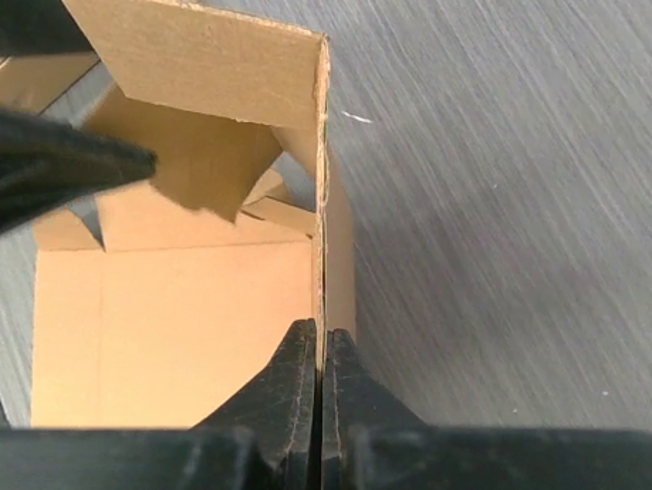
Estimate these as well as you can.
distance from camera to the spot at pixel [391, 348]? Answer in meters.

0.39

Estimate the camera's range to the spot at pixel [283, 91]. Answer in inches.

6

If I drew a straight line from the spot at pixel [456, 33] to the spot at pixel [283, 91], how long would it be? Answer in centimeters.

31

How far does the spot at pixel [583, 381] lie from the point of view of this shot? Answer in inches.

14

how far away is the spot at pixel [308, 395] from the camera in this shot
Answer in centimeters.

9

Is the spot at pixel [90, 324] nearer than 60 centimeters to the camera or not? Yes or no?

Yes

